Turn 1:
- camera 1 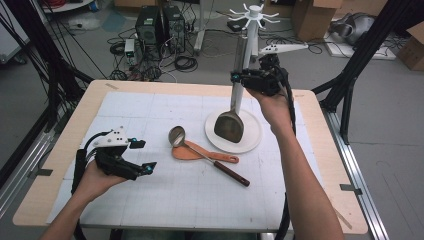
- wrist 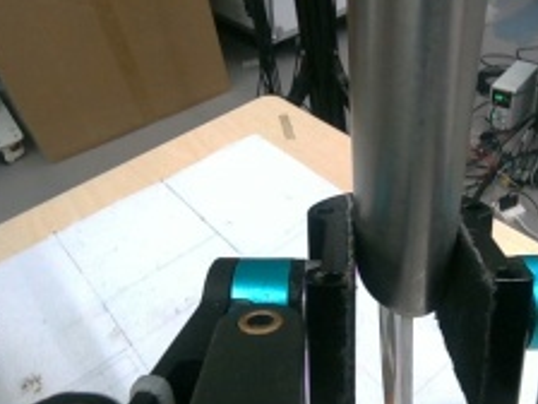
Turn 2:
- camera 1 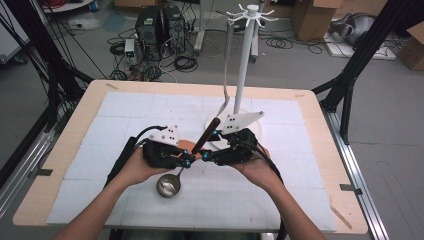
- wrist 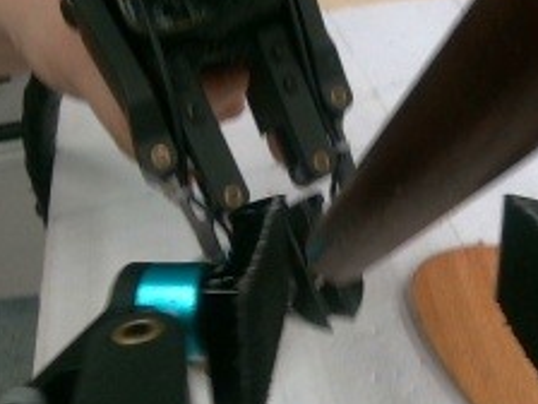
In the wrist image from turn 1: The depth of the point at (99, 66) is 189 cm.
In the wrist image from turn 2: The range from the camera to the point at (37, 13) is 21 cm.
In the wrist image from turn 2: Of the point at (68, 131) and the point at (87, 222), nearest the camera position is the point at (87, 222).
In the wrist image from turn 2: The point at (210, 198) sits 16 cm from the camera.
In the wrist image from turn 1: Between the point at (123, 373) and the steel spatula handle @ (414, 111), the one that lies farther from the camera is the point at (123, 373).
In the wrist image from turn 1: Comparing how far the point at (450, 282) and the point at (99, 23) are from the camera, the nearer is the point at (450, 282).
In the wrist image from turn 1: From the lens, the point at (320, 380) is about 8 cm away.
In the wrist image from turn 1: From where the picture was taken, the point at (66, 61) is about 184 cm away.
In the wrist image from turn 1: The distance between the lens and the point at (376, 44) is 7 cm.
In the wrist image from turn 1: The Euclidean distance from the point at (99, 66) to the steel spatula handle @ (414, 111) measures 197 cm.
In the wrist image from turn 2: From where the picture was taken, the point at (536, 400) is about 23 cm away.
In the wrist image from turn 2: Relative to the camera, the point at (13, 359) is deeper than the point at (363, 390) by 10 cm.
